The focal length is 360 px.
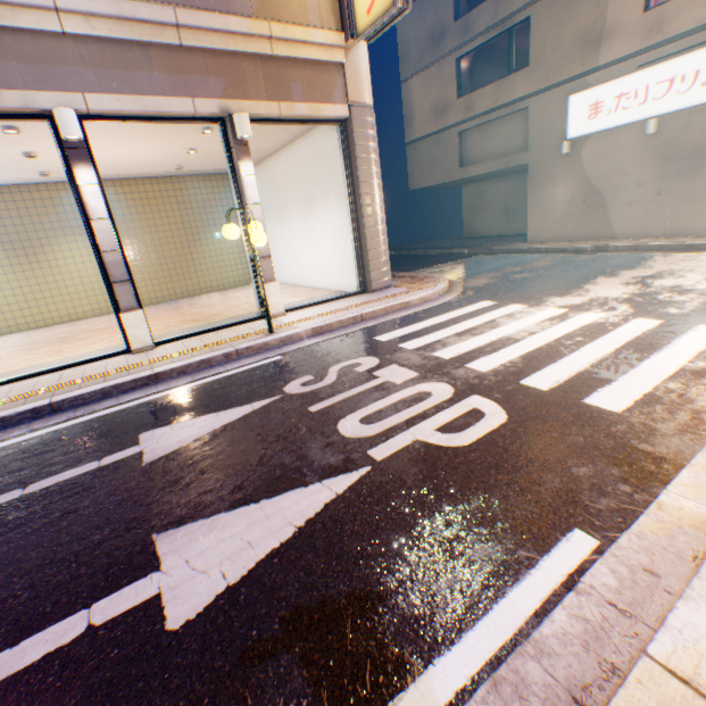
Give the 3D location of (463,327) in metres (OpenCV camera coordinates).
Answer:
(2.02, -0.46, 6.67)

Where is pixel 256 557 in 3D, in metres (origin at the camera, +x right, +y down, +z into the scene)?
(-0.66, 1.40, 2.50)

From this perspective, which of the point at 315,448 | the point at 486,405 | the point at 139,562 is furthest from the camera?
the point at 486,405

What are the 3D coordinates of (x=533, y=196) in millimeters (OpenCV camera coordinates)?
(7770, -6756, 15576)

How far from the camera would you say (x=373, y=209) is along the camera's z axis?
9427mm

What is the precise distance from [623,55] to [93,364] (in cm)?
1774

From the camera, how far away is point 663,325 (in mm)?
5456

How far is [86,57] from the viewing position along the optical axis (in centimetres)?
595

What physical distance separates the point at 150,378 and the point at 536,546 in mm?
5819

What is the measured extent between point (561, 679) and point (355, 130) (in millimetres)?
9845

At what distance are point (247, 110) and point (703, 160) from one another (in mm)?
13363

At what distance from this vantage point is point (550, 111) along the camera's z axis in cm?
1408

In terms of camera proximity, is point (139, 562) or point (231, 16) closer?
point (139, 562)

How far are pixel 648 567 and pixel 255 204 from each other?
8288mm

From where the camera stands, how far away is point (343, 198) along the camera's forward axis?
9.63 meters

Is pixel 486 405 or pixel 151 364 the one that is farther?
pixel 151 364

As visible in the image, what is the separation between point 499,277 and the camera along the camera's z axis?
10.7 m

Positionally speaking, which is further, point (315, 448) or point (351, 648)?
point (315, 448)

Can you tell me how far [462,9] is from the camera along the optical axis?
16405 millimetres

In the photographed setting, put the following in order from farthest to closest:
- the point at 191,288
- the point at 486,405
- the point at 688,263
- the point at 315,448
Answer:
the point at 191,288
the point at 688,263
the point at 486,405
the point at 315,448

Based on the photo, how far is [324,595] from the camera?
7.15ft

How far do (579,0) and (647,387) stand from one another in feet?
51.7

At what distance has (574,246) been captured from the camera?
1340cm
